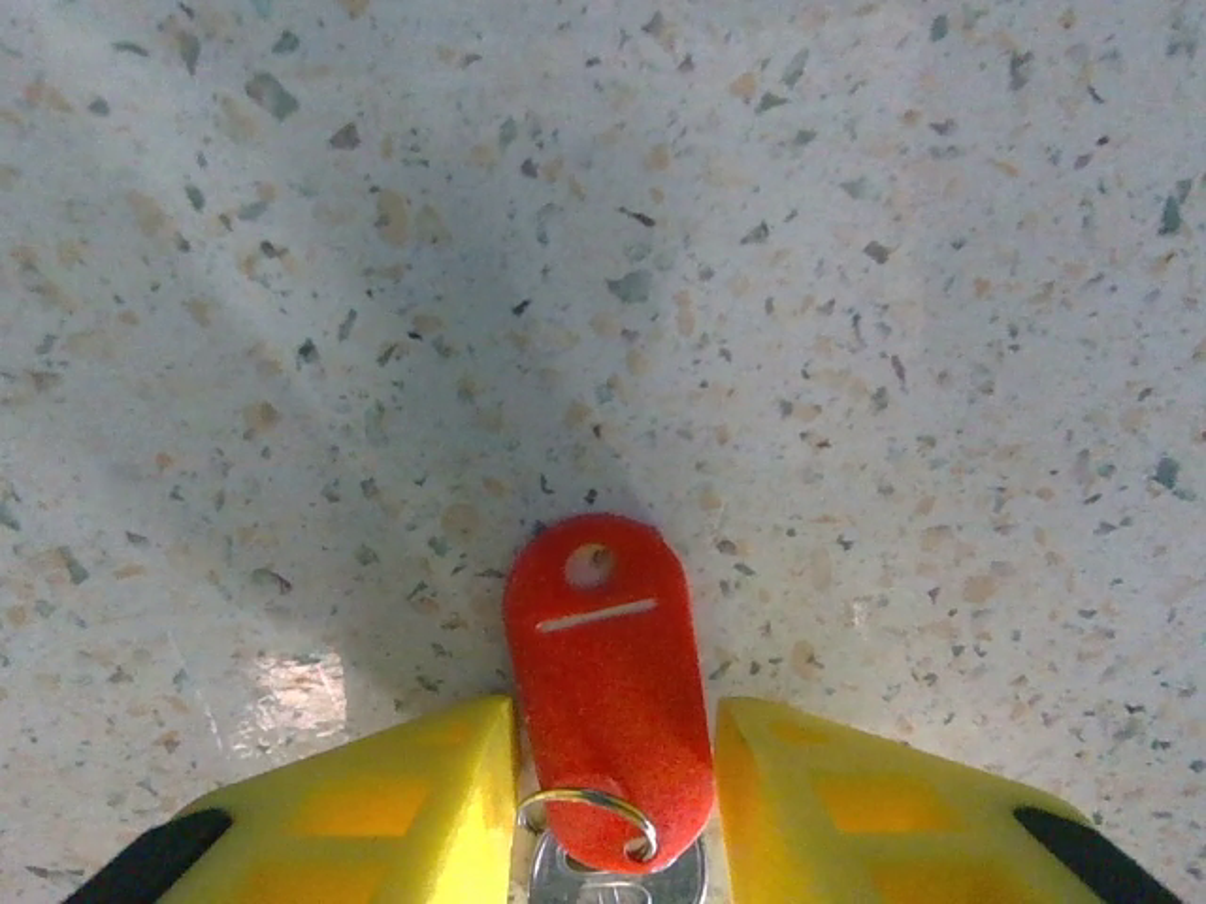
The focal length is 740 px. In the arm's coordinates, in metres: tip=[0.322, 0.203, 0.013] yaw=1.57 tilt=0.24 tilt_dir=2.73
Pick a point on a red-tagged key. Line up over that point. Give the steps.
Red-tagged key: pixel (596, 611)
Where the gripper would land: (616, 733)
Offset right in the image ~ -0.003 m
Offset up in the image ~ 0.020 m
Image right, in the arm's axes = (cos(yaw), sin(yaw)) = (cos(1.57), sin(1.57)) = (0.001, 1.000)
Image up, in the arm's axes = (-sin(yaw), cos(yaw)) = (-1.000, 0.001)
Move = offset right * image right + offset up * image up = -0.003 * (0.001, 1.000) + 0.020 * (-1.000, 0.001) = (-0.020, -0.003) m
New position = tip + move = (0.322, 0.203) + (-0.020, -0.003) = (0.302, 0.200) m
Distance to move = sqrt((-0.020)**2 + (-0.003)**2) = 0.02022 m
Lined up before the move (within 0.02 m)? 0.02022 >= 0.02, so no
